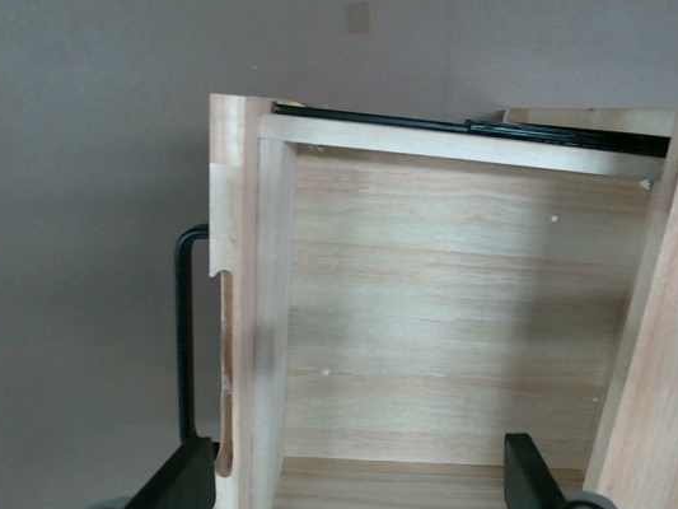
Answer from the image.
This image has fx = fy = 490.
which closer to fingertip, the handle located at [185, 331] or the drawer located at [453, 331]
The handle.
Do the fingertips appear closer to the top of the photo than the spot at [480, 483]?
Yes.
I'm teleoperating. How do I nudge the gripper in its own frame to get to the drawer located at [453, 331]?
60 mm right, 39 mm down and 220 mm forward.
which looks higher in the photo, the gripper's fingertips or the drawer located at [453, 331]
The drawer located at [453, 331].
